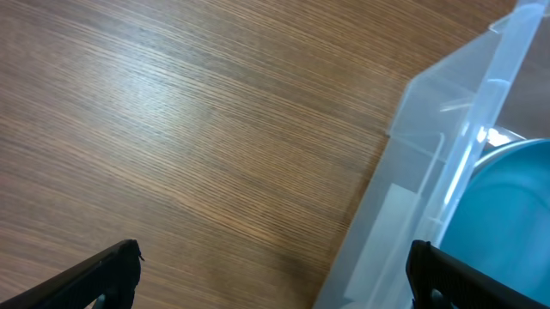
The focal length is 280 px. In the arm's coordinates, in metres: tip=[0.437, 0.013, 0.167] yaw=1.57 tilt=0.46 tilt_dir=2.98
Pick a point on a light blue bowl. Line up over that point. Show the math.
Light blue bowl: pixel (497, 235)
Spot straight below the gripper: (261, 188)
Error right in the image ≈ 0.226 m
Error up in the image ≈ -0.044 m
Image right, in the arm's axes = (cos(yaw), sin(yaw)) = (cos(1.57), sin(1.57)) = (0.001, 1.000)
Image up, in the arm's axes = (-sin(yaw), cos(yaw)) = (-1.000, 0.001)
Move = error right × image right + error up × image up = 0.226 × (0.001, 1.000) + (-0.044) × (-1.000, 0.001) = (0.044, 0.226) m
Goal = tip + move = (0.437, 0.013) + (0.044, 0.226) = (0.481, 0.239) m
Distance to move = √(0.044² + 0.226²) = 0.230 m
Lined up before moving (within 0.02 m)? 0.230 ≥ 0.02, so no
